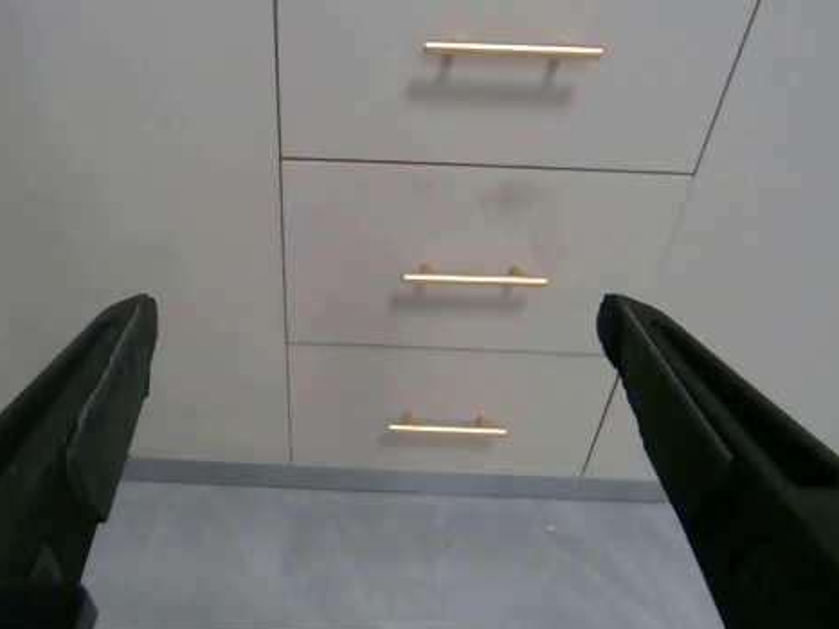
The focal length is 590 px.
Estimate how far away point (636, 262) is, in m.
0.627
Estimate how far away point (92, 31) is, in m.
0.503
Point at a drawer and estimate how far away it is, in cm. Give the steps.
Pixel: (382, 101)
Edge pixels: (279, 86), (724, 86)
Apparent span = 724 - 279 = 445 px
Real span: about 39.8 cm
Depth = focal length * real span / apparent span = 590 * 39.8 / 445 = 52.8 cm
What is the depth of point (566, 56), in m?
0.503
